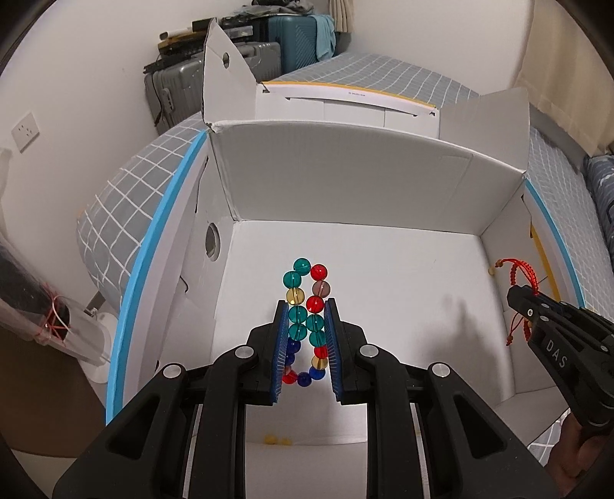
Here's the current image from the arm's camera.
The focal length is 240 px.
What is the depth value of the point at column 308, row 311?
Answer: ~11.8 cm
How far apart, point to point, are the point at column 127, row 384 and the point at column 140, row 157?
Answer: ~41.0 cm
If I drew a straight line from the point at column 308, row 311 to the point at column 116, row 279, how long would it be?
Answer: ~26.1 cm
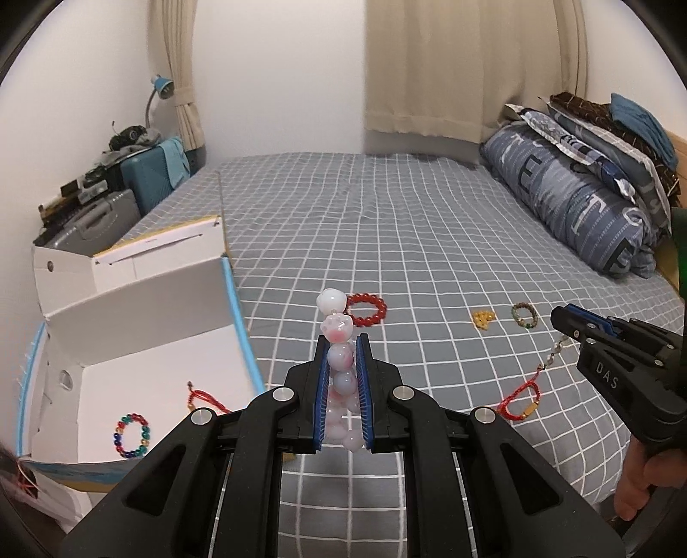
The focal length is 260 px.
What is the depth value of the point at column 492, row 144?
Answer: ~95.4 cm
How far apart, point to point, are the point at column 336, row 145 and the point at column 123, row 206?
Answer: ~98.4 cm
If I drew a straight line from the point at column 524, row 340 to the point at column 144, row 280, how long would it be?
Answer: ~56.3 cm
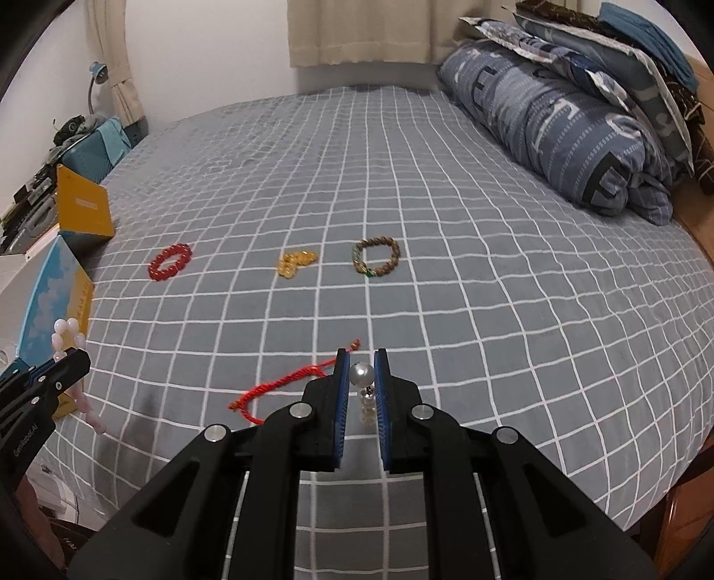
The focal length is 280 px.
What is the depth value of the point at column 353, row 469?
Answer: ~16.6 cm
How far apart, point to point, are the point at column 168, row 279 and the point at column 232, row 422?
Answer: ~22.6 cm
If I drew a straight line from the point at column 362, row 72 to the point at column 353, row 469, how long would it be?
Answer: ~123.9 cm
